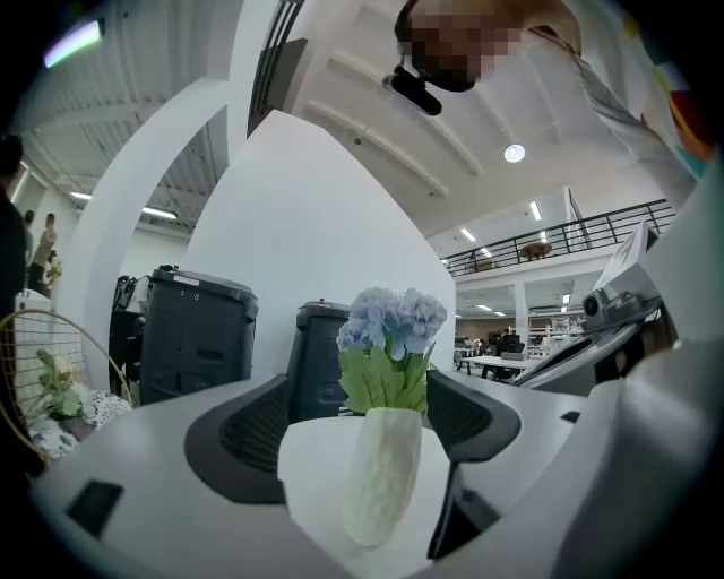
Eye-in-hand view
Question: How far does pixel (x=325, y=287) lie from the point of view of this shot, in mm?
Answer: About 1762 mm.

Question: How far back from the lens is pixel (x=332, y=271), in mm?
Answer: Depth: 1822 mm.

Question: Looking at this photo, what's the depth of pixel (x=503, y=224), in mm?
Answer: Depth: 4867 mm.

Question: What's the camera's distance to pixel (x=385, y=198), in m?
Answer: Pixel (x=385, y=198) sits about 2.431 m away.

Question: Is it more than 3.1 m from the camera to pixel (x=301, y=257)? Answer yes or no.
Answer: No.

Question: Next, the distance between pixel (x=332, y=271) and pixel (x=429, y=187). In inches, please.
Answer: Just about 227.9 in.

